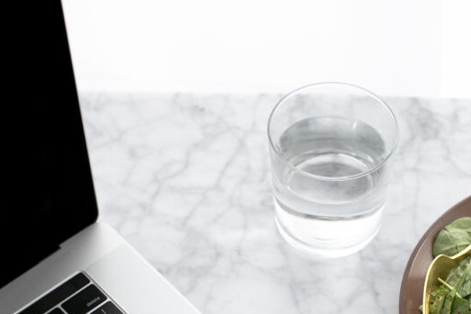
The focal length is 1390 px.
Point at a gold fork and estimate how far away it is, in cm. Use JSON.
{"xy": [451, 261], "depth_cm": 83.4}
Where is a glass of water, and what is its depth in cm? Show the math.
Position in the image: (330, 166)
Edges: (325, 255), (335, 82)
Size in the image = sqrt((335 - 325)^2 + (255 - 82)^2) = 173 px
Physical size ≈ 11.0 cm
Distance = focal length * physical size / size in the image = 1390 * 11.0 / 173 = 88.4 cm
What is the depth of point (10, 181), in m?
0.774
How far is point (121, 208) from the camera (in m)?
0.902
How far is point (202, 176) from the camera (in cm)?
92.2
